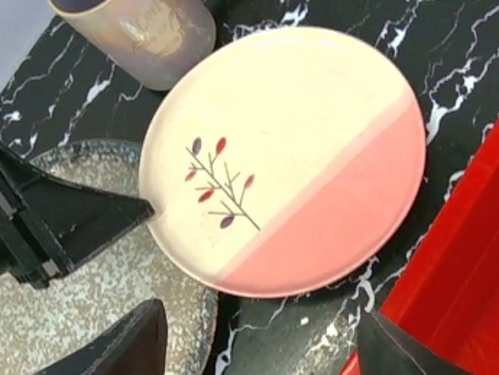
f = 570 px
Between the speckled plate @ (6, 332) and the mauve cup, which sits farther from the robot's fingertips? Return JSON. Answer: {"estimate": "speckled plate"}
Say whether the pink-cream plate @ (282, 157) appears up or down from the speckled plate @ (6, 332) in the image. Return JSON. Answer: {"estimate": "up"}
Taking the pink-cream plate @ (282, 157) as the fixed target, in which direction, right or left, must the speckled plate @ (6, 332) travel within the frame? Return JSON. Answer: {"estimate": "right"}
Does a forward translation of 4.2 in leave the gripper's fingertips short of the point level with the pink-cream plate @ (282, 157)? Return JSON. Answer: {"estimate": true}
